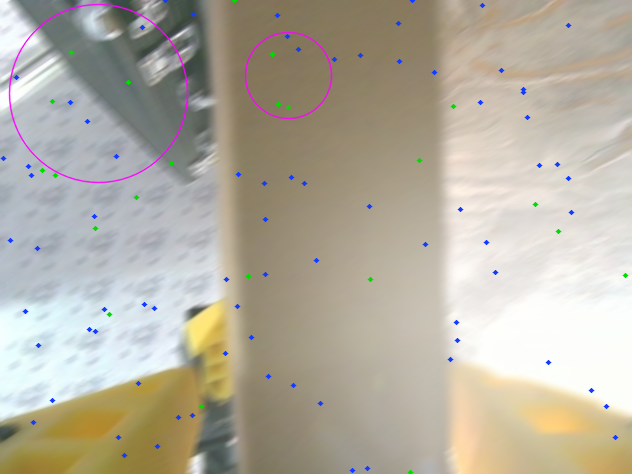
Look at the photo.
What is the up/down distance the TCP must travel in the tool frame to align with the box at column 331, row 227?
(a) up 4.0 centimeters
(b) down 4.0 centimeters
(a)
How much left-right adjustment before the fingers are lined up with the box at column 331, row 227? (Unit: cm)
right 0.2 centimeters
